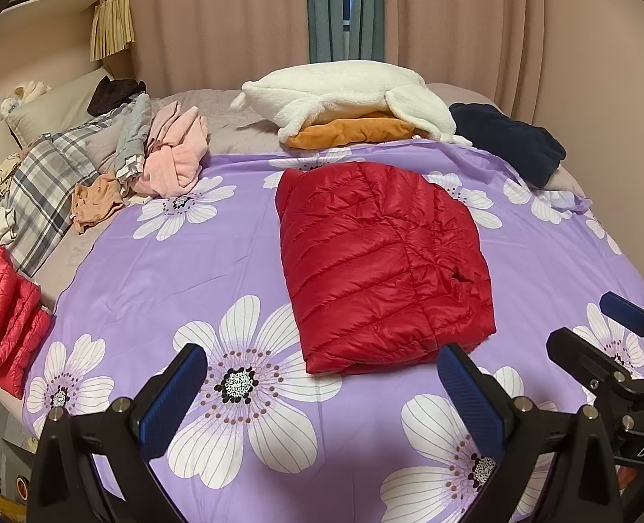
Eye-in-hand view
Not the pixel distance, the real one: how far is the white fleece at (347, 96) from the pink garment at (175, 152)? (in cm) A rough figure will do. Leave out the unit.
42
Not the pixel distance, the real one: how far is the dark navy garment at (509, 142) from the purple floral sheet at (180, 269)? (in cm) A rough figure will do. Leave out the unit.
75
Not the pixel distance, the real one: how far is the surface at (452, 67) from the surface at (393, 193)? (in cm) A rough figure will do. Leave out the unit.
116
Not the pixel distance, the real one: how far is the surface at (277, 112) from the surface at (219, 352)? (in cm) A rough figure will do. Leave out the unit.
52
